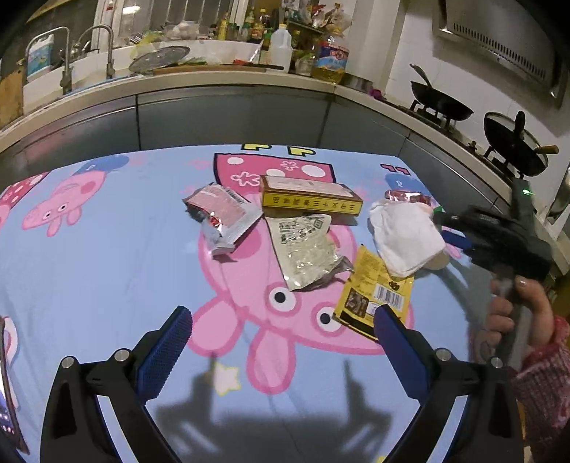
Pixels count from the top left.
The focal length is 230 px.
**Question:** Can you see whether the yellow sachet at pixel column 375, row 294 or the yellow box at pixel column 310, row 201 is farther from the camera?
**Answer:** yellow box

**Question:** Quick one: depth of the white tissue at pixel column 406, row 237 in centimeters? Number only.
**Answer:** 23.7

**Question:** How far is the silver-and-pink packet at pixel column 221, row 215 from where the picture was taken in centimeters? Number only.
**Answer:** 22.5

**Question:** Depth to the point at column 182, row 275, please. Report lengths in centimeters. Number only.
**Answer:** 19.1

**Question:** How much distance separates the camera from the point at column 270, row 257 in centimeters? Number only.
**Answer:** 22.3

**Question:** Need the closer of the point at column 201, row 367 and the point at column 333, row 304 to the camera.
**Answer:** point at column 201, row 367

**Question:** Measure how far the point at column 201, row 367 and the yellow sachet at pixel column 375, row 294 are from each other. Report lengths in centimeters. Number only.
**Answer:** 17.8

